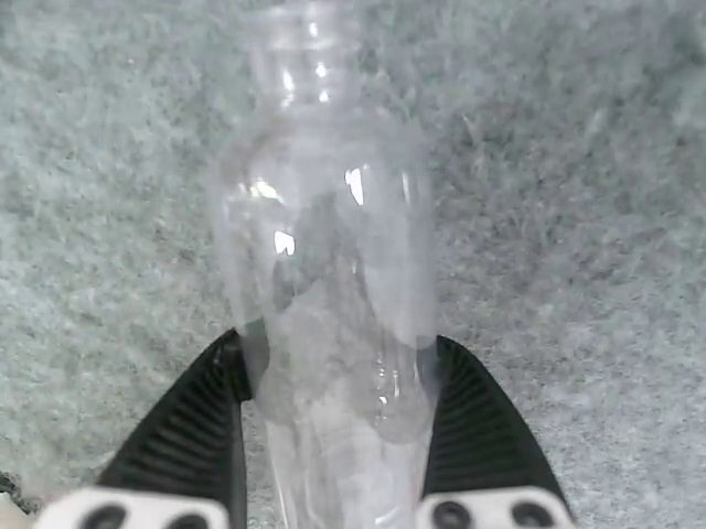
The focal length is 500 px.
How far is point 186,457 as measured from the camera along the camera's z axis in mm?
88

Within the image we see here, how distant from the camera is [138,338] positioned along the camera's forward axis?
16.9 cm

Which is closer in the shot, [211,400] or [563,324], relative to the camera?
[211,400]

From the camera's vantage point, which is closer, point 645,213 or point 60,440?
point 645,213

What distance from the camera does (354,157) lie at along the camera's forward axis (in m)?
0.12

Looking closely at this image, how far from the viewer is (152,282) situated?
15.8 cm

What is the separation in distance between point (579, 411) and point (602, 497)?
0.150ft

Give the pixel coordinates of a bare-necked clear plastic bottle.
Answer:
(324,220)

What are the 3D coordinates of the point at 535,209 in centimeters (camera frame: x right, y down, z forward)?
(4.7, -1.5, 13.7)

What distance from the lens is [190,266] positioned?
0.506 feet

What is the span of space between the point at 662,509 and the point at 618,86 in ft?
0.53

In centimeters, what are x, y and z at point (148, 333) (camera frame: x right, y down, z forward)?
(-7.2, 2.3, 16.8)

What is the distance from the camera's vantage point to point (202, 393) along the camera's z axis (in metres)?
0.10

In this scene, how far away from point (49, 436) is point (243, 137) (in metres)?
0.15

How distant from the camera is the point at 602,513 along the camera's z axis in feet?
0.63

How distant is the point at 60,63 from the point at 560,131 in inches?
5.12

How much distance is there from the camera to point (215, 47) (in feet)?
0.41
